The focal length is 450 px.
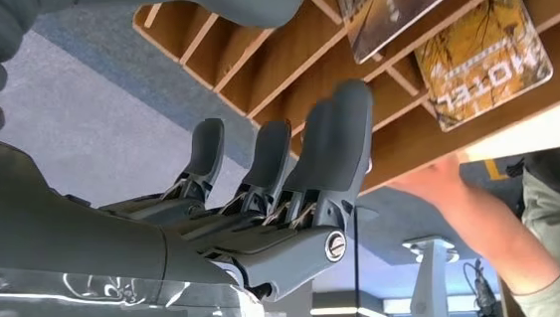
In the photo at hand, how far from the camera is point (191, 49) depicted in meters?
0.24

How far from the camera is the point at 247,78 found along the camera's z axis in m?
0.26

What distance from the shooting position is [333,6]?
193 millimetres

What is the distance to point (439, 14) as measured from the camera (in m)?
0.17

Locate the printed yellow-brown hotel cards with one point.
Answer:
(483,52)

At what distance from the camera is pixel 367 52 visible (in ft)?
0.59
